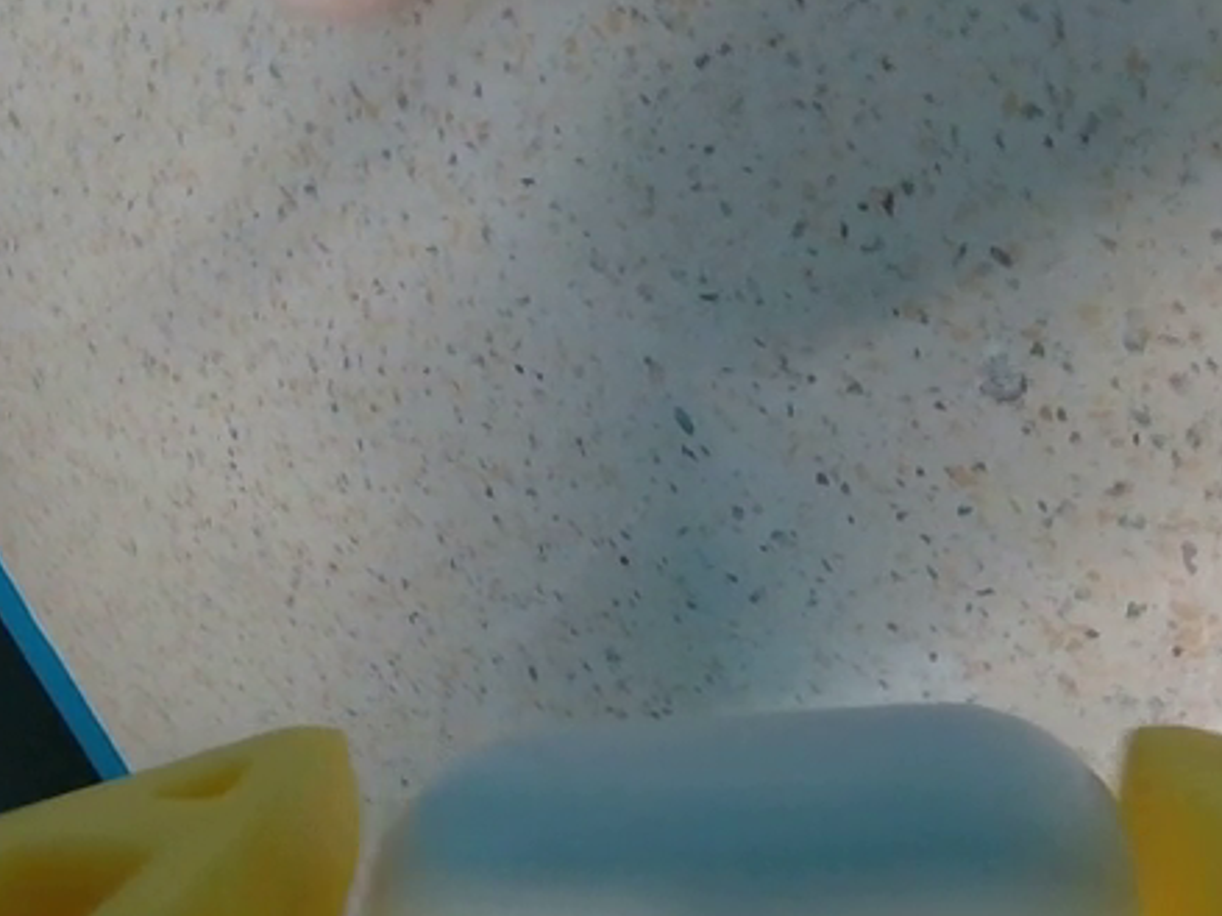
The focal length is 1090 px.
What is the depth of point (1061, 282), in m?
0.154
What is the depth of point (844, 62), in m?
0.161
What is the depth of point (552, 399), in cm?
22.4
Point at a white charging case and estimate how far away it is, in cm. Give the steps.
Position in the image: (892, 870)
Edge pixels: (377, 871), (1131, 871)
Apparent size = 1131 - 377 = 754 px
True size ~ 5.6 cm
Distance = focal length * true size / apparent size = 1090 * 5.6 / 754 = 8.1 cm
